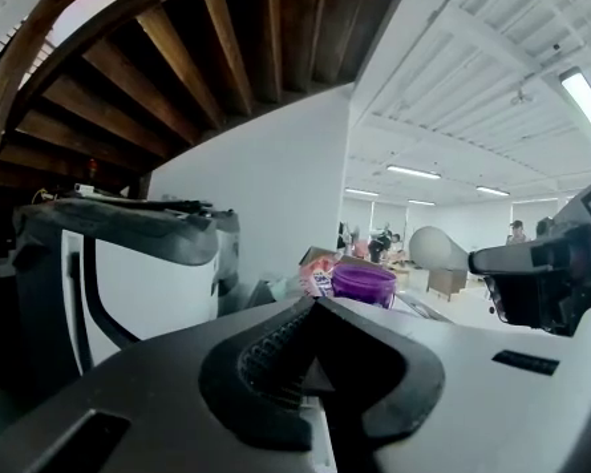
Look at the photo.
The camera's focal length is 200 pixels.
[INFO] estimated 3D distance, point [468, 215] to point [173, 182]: 20.1 ft
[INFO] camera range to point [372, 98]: 5.1 ft
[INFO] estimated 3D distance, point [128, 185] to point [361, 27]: 7.9 ft
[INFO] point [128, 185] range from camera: 5.2 ft
